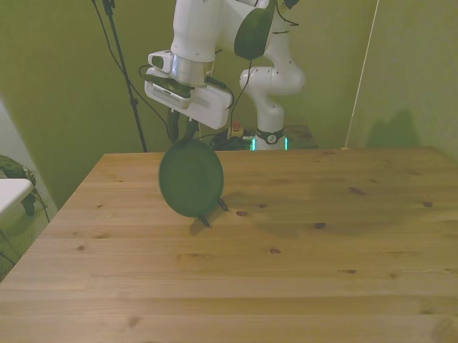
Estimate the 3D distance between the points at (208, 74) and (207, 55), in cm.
4.0
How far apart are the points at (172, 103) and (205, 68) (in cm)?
12.0
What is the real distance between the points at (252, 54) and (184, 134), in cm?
22.7
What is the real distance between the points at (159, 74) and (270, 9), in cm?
26.1
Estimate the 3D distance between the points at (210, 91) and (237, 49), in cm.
10.5
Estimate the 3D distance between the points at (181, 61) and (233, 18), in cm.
13.2
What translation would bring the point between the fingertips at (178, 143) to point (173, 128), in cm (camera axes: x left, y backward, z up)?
0.7, 2.5, 3.1
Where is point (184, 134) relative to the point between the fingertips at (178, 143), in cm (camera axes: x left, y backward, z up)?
-2.2, 3.8, 1.6
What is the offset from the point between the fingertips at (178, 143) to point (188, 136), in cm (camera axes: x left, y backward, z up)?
-3.0, 4.1, 1.2
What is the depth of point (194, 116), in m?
0.59
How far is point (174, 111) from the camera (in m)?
0.62
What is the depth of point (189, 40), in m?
0.49
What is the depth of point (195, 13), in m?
0.46
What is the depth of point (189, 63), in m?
0.51
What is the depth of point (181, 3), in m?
0.46
